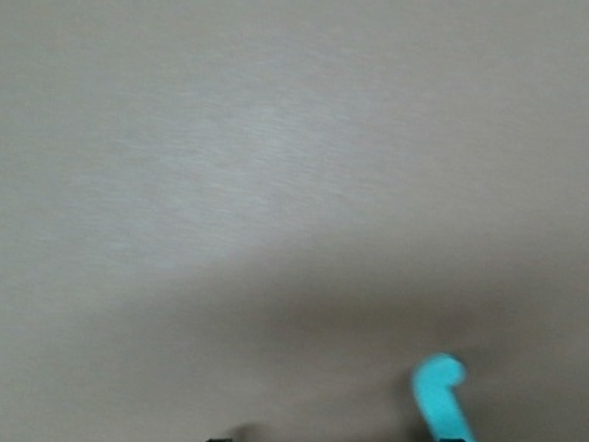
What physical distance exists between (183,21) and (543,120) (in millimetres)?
111

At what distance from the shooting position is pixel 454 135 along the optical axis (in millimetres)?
170

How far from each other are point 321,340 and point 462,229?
0.177ft

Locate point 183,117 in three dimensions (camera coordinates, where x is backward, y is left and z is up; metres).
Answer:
(-0.174, 0.032, 0.030)

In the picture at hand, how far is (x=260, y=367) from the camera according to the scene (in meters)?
0.171

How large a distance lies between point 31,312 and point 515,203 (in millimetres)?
146

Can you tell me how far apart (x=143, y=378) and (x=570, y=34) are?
0.165 meters

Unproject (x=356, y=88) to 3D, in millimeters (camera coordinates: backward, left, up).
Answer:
(-172, -19, 39)

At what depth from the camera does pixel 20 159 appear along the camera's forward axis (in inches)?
6.96

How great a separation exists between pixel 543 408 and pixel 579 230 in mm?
56

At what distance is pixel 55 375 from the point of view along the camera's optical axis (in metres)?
0.174

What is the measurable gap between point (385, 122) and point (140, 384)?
0.106m

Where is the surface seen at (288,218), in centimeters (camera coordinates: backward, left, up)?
(-17.2, 0.1, 0.1)

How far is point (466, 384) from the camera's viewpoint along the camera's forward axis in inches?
6.58

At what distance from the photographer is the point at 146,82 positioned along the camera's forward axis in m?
0.175

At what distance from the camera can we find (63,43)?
0.177 metres

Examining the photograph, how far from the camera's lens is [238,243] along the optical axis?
172mm

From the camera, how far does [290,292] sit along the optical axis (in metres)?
0.171
